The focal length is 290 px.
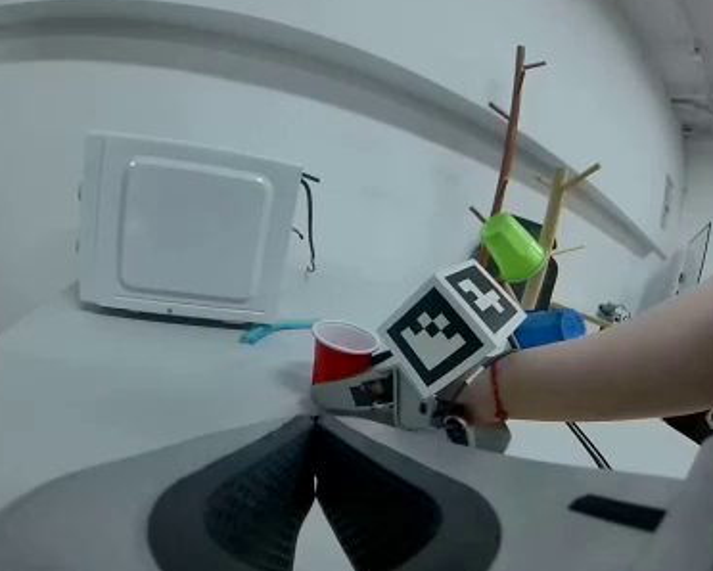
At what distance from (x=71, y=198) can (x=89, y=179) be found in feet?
2.270

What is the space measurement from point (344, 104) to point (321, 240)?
0.499m

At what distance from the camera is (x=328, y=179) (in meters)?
0.984

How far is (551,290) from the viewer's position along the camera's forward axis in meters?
1.443

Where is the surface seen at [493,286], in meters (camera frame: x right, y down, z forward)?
(0.111, 0.001, 0.230)

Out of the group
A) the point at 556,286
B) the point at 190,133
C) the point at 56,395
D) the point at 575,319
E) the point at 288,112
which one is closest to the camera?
the point at 56,395

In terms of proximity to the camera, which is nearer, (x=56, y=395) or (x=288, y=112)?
(x=56, y=395)

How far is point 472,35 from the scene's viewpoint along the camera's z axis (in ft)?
2.958

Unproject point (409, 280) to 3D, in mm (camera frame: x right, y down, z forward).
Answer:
(224, -20, 1240)

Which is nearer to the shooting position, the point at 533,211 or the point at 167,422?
the point at 167,422

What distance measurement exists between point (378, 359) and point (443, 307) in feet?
0.511

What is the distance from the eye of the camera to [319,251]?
1042 mm

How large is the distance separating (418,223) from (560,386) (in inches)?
41.44

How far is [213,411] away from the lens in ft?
0.809

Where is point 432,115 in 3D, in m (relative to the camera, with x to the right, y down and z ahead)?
(0.322, -0.678, 1.072)

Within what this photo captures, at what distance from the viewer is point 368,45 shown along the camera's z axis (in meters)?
0.770

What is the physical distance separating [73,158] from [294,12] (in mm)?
833

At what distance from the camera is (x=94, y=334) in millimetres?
279

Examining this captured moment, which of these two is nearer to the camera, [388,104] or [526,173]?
[388,104]

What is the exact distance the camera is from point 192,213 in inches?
13.12

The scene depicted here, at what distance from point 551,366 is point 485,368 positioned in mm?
49

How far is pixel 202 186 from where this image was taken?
0.328 meters

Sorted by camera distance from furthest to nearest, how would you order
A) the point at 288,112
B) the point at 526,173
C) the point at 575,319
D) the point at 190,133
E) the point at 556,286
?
the point at 556,286
the point at 526,173
the point at 288,112
the point at 190,133
the point at 575,319
